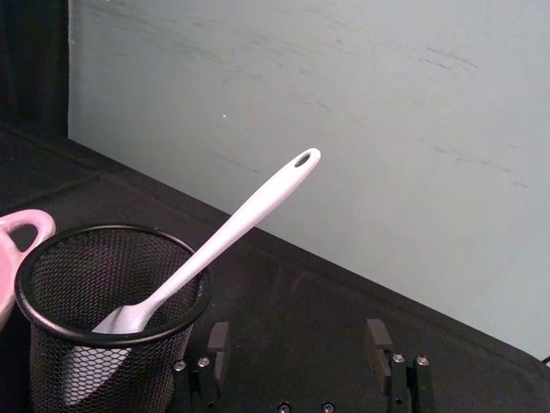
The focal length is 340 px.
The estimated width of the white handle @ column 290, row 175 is 12mm.
